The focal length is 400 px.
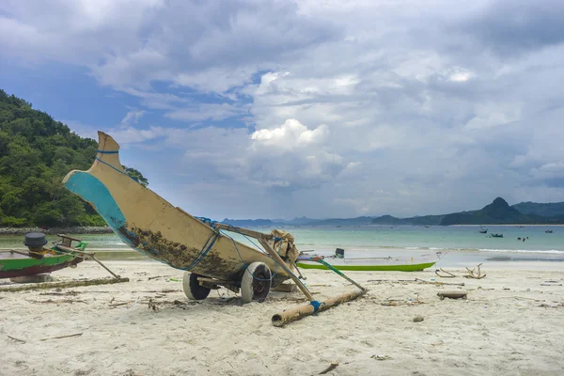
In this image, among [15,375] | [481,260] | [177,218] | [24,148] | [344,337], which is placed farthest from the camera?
[24,148]

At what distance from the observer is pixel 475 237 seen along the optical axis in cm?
5806

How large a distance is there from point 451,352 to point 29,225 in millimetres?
68493

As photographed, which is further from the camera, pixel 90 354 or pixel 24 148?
pixel 24 148

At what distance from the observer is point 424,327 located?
5.80m

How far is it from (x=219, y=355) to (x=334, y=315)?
9.11ft

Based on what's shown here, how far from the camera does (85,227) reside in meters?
66.3

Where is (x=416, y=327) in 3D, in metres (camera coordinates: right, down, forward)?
(1.94, 2.01, 5.81)

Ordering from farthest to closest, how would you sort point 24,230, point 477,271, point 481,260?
1. point 24,230
2. point 481,260
3. point 477,271

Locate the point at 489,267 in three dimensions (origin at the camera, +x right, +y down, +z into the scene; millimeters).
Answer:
(9651, 3698, 18766)

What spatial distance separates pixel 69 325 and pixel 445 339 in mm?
5088

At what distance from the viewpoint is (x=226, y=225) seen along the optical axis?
6828 millimetres

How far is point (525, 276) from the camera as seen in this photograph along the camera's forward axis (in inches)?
543

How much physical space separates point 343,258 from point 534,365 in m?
13.3

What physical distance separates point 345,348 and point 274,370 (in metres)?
1.07

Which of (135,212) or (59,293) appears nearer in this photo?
(135,212)

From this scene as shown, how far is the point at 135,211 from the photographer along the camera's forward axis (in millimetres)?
5730

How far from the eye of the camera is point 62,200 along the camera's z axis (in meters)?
62.9

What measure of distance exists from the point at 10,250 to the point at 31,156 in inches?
2551

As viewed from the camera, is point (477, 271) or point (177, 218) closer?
point (177, 218)

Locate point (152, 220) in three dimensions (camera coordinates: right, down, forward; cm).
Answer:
(-190, 48, 591)

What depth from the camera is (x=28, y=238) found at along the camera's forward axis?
1058 centimetres

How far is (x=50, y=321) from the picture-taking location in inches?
233
